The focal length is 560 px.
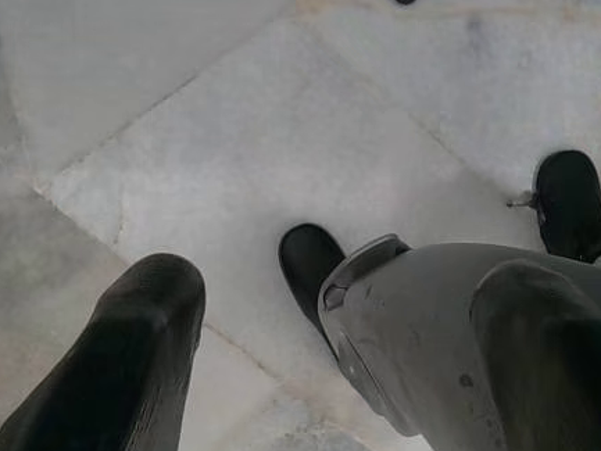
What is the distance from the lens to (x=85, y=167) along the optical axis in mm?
588

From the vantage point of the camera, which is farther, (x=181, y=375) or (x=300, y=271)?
(x=300, y=271)

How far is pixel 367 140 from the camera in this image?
2.000ft

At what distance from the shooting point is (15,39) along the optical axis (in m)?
0.58

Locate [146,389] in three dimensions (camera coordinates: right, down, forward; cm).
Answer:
(-1.8, 1.9, 6.4)

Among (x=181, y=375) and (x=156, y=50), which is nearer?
(x=181, y=375)

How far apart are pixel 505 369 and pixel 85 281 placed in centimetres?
55.3

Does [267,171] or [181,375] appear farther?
[267,171]

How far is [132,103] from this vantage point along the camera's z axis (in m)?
0.59

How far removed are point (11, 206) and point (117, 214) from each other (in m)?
0.10

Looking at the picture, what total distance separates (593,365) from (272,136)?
545 millimetres

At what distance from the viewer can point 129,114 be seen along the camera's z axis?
0.59m

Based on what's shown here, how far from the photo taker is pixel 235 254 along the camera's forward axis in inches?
23.81

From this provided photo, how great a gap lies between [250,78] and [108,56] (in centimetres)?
14.7

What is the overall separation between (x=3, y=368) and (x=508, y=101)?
618 mm

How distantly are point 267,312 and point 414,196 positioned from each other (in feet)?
0.68

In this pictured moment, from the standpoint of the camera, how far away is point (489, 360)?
9.5cm

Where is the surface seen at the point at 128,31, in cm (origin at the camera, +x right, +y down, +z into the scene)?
(-17.7, -19.9, 58.5)

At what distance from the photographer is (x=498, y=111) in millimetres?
625

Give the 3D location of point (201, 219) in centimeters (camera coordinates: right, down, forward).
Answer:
(-10.6, -0.5, 59.8)

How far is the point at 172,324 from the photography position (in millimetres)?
78
